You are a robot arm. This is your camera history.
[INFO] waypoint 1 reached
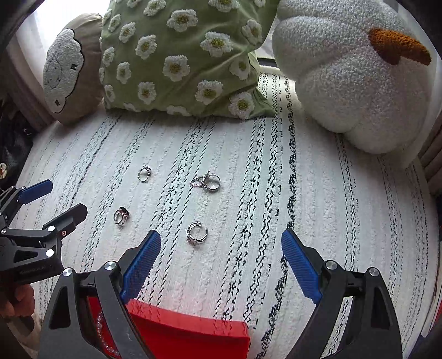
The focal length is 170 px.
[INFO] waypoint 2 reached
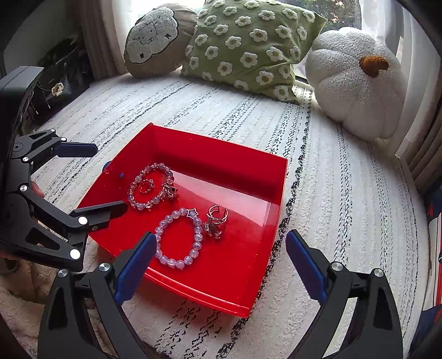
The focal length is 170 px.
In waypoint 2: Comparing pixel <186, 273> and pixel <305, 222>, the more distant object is pixel <305, 222>.
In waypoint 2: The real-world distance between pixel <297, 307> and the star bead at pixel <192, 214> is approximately 6.7 inches.
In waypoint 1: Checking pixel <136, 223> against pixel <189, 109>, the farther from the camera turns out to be pixel <189, 109>.
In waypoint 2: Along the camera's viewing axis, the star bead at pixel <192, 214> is 7.8 inches out.
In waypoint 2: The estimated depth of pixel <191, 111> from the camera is 14.0 inches.
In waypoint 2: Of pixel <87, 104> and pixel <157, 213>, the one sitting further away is pixel <87, 104>.
